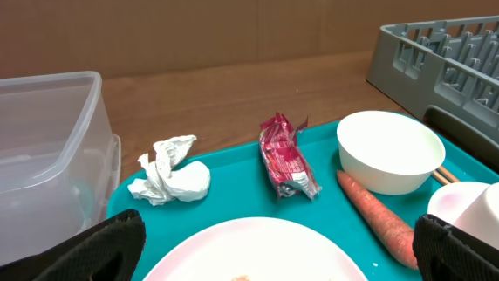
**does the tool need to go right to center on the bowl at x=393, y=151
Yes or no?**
Yes

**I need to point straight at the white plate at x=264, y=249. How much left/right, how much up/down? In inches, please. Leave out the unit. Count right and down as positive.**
[-0.5, 5.4]

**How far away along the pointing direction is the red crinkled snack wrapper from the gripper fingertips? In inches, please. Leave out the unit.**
7.6

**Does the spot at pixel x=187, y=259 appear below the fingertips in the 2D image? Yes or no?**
Yes

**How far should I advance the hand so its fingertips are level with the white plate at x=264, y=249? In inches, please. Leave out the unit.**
4.1

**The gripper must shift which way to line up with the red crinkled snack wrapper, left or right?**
right

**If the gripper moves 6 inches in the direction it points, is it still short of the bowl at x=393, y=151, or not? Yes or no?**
Yes

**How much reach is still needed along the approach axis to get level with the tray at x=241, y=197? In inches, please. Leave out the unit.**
6.8

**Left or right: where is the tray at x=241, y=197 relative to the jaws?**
left

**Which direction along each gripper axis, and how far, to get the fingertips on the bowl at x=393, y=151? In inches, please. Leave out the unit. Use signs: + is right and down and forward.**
[5.5, 4.4, 9.0]

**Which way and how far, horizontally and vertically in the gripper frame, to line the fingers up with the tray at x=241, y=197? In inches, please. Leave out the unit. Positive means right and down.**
[-1.7, 5.4]

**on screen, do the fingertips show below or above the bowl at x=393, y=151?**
Below

